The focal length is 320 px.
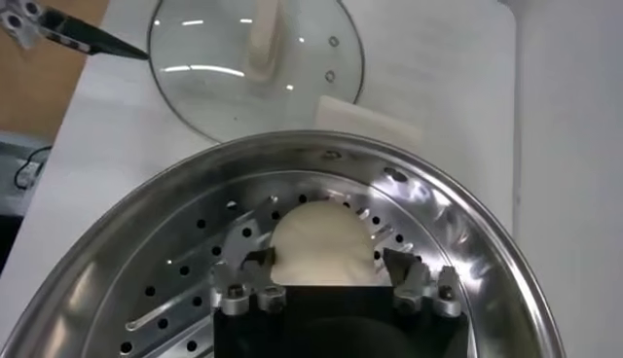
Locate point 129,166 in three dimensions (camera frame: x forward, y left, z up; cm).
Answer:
(37.1, 21.7, 1.6)

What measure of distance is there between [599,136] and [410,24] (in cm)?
29.1

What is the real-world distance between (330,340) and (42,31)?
0.256 metres

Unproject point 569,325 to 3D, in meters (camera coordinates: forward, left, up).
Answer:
(0.354, -0.285, -0.162)

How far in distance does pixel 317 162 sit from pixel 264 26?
0.212m

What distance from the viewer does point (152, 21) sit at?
0.408 meters

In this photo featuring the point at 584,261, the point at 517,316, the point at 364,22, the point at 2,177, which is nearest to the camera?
the point at 517,316

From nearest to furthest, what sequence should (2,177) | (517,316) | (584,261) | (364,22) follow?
(517,316) < (584,261) < (364,22) < (2,177)

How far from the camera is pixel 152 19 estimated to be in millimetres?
408

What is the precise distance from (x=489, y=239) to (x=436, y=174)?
63 mm

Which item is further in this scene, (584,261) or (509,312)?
(584,261)

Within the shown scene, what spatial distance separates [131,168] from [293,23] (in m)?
0.286

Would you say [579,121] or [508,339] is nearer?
[508,339]

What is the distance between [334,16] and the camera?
45.9 cm

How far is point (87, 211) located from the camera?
352mm

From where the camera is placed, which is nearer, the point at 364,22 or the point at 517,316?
the point at 517,316

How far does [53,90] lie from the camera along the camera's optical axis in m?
1.067

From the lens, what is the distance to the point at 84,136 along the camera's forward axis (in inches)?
14.55

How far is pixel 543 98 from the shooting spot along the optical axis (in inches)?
18.08

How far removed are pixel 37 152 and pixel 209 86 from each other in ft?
2.521

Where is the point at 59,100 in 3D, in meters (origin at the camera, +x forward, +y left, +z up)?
(1.065, 0.861, 0.269)

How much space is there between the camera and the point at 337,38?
1.484 feet

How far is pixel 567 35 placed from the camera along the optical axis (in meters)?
0.447
